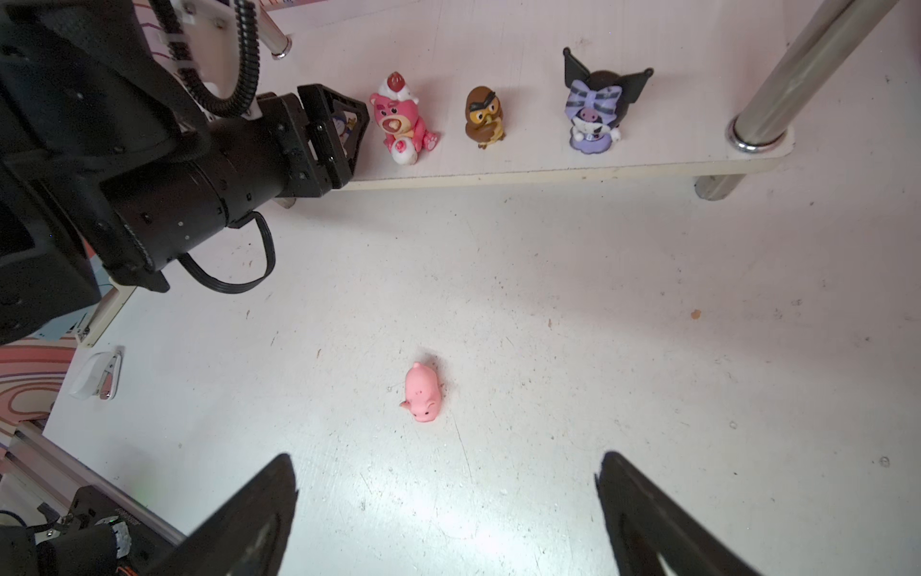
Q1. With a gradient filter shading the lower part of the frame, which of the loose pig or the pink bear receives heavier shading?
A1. the loose pig

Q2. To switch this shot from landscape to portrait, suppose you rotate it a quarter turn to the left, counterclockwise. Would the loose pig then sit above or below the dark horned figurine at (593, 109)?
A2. below

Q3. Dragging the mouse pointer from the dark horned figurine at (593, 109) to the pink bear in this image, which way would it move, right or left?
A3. left

